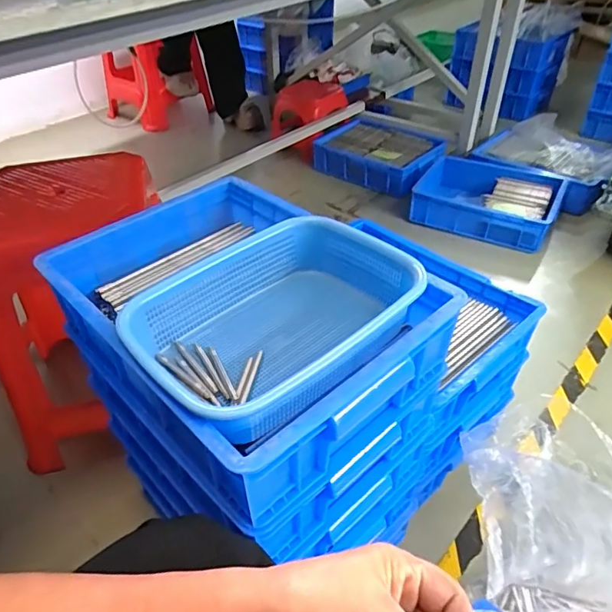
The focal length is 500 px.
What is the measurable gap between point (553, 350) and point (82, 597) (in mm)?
1107

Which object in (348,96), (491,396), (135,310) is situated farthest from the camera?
(348,96)

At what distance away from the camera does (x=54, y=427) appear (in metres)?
0.85

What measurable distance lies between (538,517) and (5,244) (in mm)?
899

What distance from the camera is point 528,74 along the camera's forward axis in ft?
7.27

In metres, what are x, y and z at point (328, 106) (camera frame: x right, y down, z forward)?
(0.085, -0.771, 1.987)

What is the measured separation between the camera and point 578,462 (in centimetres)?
93.7

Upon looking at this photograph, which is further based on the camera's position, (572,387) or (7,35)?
(572,387)

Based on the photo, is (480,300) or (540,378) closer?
(480,300)

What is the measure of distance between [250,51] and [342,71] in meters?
0.62

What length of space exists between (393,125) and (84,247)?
65.55 inches

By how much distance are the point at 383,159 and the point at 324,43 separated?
3.028ft

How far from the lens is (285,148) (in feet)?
5.95

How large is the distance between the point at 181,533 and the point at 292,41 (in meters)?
2.35

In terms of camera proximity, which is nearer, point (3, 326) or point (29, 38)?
point (29, 38)

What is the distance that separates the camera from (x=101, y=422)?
2.851 feet

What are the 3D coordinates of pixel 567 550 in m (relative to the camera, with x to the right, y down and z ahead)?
(0.400, 0.376, 0.763)

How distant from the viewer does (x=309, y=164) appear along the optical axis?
190.8 cm

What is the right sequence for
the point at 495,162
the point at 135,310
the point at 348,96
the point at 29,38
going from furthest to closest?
1. the point at 348,96
2. the point at 495,162
3. the point at 29,38
4. the point at 135,310

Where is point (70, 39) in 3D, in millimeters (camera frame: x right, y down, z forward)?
(-290, -326, 618)

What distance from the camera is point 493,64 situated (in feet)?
5.96

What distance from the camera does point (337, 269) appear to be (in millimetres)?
604

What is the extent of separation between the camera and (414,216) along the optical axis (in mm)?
1571
